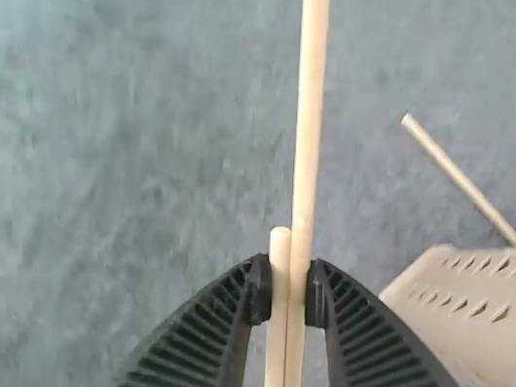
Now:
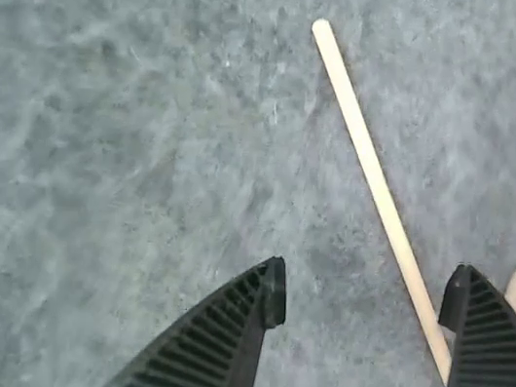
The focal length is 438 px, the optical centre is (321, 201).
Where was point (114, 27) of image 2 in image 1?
[161, 176]
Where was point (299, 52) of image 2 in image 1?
[257, 183]
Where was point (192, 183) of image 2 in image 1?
[201, 254]
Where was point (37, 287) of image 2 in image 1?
[113, 316]
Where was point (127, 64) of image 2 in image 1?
[167, 194]
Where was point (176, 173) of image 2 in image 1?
[192, 248]
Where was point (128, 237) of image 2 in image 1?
[165, 285]
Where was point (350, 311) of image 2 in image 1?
hidden
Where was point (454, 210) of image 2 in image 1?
[345, 262]
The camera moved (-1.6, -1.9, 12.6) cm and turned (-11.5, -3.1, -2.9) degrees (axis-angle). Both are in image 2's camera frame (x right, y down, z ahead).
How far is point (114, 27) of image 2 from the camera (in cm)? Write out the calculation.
In image 1: (161, 176)
Lens distortion: small
With the camera's turn undone = (161, 176) rotated by (11.5, 3.1, 2.9) degrees = (186, 79)
Disparity in x = 186 - 114 = 72 px
Pixels from centre = 186 - 321 = -135 px
Depth = (focal length * move right - pixels from centre * move ahead) / disparity = (438 * (-1.6) - (-135) * 12.6) / 72 = (-700.8 - (-1701)) / 72 = 1000.2 / 72 = 13.9 cm
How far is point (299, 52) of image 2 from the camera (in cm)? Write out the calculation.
In image 1: (257, 183)
Lens distortion: small
With the camera's turn undone = (257, 183) rotated by (11.5, 3.1, 2.9) degrees = (283, 91)
Disparity in y = 91 - 52 = 39 px
Pixels from centre = 91 - 201 = -110 px
Depth = (focal length * move down - pixels from centre * move ahead) / disparity = (438 * (-1.9) - (-110) * 12.6) / 39 = (-832.2 - (-1386)) / 39 = 553.8 / 39 = 14.2 cm
